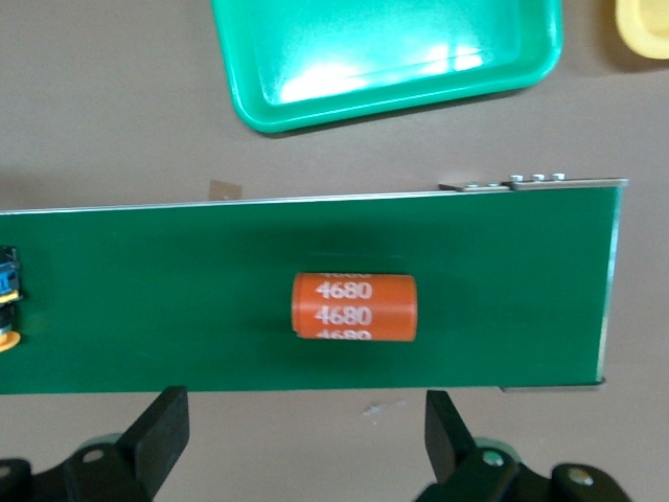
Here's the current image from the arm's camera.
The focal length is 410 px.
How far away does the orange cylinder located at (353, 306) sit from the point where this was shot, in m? 0.265
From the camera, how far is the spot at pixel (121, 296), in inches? 12.2
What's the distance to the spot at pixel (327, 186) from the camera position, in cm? 35.2
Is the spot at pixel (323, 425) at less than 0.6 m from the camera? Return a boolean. true
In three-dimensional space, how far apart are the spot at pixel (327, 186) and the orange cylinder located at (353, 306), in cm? 12.9
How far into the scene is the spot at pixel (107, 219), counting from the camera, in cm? 29.6
